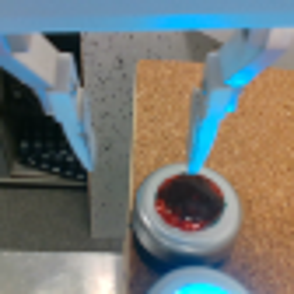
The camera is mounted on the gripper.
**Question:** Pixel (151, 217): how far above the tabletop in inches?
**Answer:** About 1.4 inches.

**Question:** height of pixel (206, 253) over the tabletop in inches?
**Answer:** About 1.2 inches.

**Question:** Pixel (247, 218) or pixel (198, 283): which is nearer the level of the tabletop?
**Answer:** Pixel (247, 218).

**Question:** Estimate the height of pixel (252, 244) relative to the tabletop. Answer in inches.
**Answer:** About 0.0 inches.

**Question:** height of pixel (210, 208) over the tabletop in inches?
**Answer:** About 1.6 inches.

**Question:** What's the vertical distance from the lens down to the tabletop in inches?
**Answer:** About 8.7 inches.

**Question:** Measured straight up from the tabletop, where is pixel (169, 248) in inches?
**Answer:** About 1.2 inches.

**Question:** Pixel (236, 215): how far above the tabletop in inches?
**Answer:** About 1.4 inches.

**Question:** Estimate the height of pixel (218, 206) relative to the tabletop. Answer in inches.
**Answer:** About 1.6 inches.

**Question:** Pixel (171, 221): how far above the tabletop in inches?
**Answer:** About 1.5 inches.

